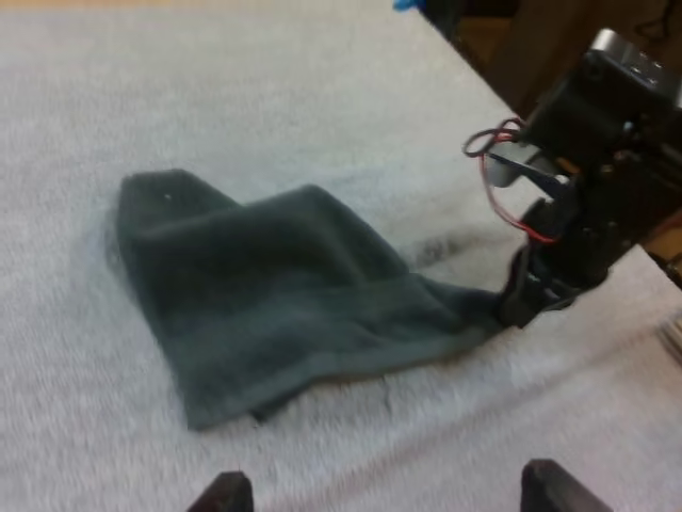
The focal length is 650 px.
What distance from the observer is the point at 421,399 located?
1.475 feet

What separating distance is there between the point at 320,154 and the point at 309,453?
0.28m

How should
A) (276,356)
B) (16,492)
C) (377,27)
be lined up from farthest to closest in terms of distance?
(377,27), (276,356), (16,492)

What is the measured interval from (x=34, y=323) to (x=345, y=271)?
211mm

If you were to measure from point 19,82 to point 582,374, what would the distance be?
0.49 meters

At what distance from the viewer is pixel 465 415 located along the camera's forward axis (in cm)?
45.1

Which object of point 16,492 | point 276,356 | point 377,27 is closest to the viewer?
point 16,492

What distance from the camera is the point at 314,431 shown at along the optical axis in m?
0.41

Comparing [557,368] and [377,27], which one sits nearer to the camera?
[557,368]

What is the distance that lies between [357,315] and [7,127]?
0.29 metres

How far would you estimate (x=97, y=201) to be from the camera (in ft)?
1.54

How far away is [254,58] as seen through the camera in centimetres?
63.5

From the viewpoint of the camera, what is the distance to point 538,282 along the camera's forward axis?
419 millimetres

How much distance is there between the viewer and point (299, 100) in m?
0.62

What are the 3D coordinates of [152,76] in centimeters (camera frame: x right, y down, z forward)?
(-17.6, -16.7, 57.0)

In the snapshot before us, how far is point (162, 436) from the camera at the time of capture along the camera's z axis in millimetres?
379

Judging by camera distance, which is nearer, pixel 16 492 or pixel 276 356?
pixel 16 492

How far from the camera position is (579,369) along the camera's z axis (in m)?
0.51

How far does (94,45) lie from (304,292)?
29.9 cm

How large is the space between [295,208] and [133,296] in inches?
5.41

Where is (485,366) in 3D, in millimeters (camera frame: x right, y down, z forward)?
(97, 74, 484)

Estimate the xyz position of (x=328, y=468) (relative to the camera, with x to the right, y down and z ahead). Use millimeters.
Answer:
(-16, 123, 398)
